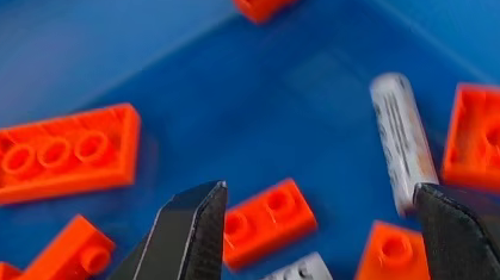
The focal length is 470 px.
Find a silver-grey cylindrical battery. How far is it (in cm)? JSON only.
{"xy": [401, 129], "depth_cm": 15.2}
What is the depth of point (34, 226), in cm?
17.9
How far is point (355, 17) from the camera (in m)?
0.196
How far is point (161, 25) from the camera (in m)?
0.198
